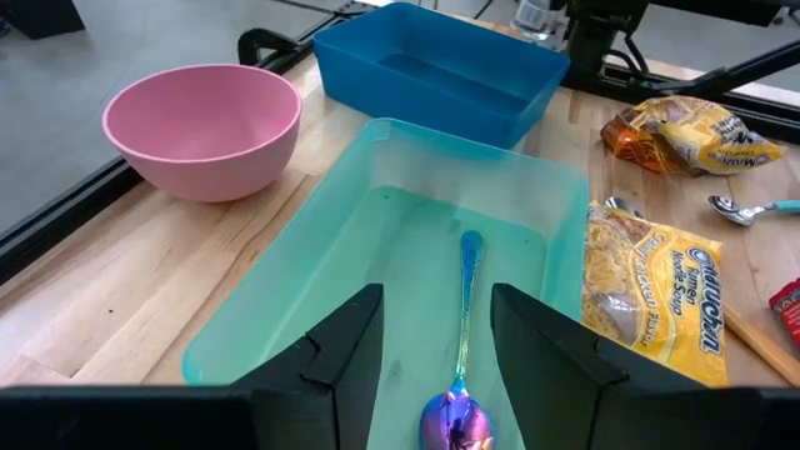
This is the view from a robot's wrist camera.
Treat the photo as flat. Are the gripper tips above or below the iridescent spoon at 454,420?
Above

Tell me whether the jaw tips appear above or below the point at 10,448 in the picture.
Above

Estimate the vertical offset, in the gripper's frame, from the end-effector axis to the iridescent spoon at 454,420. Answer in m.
Down: 0.122 m

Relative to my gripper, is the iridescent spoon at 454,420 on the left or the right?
Right

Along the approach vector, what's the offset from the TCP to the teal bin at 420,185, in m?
0.273 m

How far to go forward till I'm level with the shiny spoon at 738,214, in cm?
28.0 cm

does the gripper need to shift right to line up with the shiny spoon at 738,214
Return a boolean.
True

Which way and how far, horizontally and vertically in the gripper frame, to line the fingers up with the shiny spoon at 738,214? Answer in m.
Right: 0.318 m, down: 0.065 m

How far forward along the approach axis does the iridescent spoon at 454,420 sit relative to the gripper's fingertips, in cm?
7.8 cm

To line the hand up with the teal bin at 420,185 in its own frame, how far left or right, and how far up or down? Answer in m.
Right: 0.005 m, down: 0.036 m

